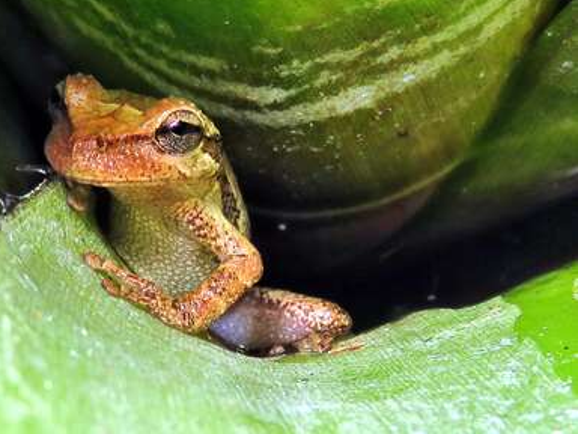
> Compute the depth of the frog located at (175, 219) in camera coordinates.
A: 59 millimeters B: 127 millimeters C: 28 millimeters D: 272 millimeters
B
> What's the depth of the spot at (261, 311) in this frame?
A: 186 millimeters B: 126 millimeters
B
> Looking at this photo, what's the depth of the spot at (336, 228)?
A: 119 millimeters B: 201 millimeters
A
> What's the camera's distance to the spot at (500, 116)?
A: 110 millimeters B: 218 millimeters
A
> At what distance from the camera does the spot at (295, 116) appear?
A: 104 millimeters B: 218 millimeters
A
